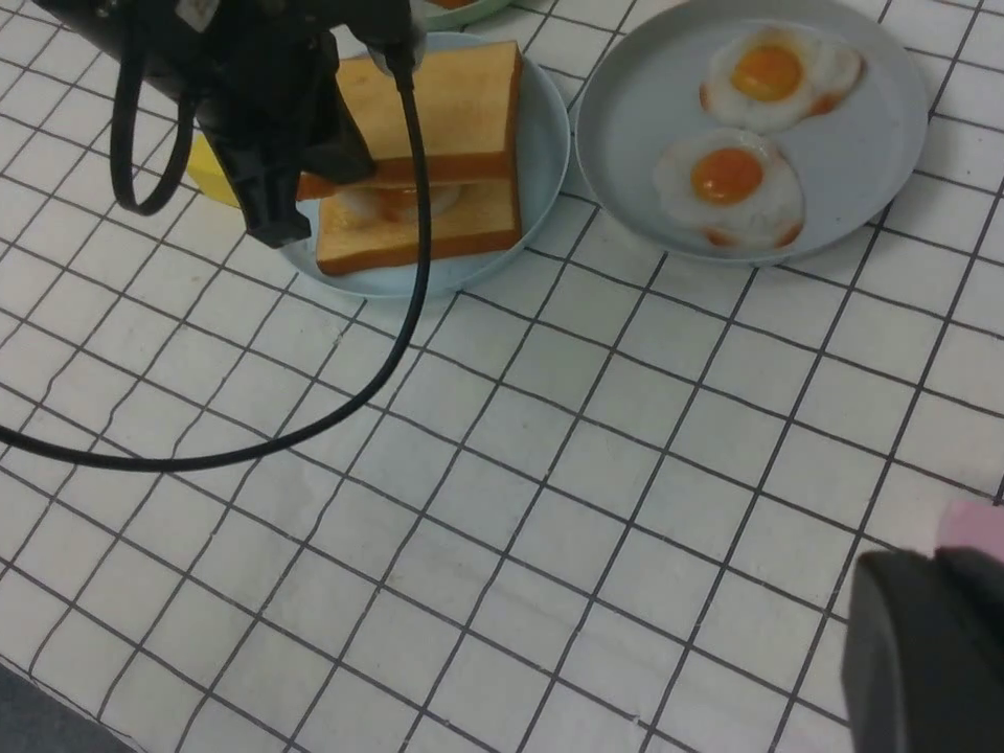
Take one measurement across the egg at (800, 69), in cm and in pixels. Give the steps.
True size ≈ 9.0 cm
Opposite edges: (702, 105), (855, 49)
Size in the image = √((855 − 702)² + (105 − 49)²) = 163 px
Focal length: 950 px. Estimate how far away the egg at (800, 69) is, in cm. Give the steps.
Distance = focal length × true size / size in the image = 950 × 9.0 / 163 = 52.5 cm
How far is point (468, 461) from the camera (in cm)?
48.1
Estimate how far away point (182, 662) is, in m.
0.462
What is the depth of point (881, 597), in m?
0.098
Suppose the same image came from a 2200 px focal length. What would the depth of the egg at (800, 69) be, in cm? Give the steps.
Distance = focal length × true size / size in the image = 2200 × 9.0 / 163 = 121.5 cm
